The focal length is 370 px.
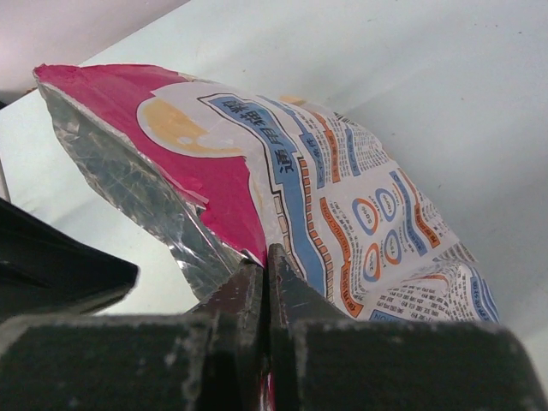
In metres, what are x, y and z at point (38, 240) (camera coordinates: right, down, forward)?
(-0.100, 0.015, 0.152)

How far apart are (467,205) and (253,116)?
295 mm

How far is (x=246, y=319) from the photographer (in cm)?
7.4

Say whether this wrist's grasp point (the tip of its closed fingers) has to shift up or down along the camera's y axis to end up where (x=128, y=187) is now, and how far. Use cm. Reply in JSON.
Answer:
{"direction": "up", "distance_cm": 2.5}

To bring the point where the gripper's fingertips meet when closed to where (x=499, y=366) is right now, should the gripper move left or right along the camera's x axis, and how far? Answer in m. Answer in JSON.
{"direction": "right", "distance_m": 0.023}

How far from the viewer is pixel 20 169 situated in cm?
50.5

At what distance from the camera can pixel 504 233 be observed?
1.214ft

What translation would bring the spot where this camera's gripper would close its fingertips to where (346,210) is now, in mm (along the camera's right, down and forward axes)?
(45, -15, 64)

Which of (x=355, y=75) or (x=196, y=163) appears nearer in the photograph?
(x=196, y=163)

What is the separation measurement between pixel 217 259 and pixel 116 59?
18.89 inches

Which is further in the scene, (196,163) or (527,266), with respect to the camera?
(527,266)

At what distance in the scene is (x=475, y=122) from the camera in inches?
15.70

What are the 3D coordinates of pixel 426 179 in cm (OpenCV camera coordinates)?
(16.3, -2.8, 39.6)

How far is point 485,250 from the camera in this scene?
1.215 ft

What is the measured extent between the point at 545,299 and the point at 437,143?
18.3 centimetres

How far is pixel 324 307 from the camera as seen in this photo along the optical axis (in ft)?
0.271

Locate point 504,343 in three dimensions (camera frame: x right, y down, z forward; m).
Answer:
(0.021, 0.012, 0.033)

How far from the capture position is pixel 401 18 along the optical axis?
0.441 metres

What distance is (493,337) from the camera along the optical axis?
0.033 metres

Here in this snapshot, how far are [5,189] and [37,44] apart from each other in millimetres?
212

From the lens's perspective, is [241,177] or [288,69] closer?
[241,177]

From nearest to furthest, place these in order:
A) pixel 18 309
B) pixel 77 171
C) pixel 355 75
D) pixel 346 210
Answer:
1. pixel 18 309
2. pixel 346 210
3. pixel 355 75
4. pixel 77 171

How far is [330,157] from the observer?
0.717ft

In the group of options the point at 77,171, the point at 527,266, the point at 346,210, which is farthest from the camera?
the point at 77,171

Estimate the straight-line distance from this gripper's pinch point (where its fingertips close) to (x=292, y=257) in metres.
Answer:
0.012

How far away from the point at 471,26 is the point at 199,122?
16.07 inches

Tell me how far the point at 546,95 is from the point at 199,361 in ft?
1.579
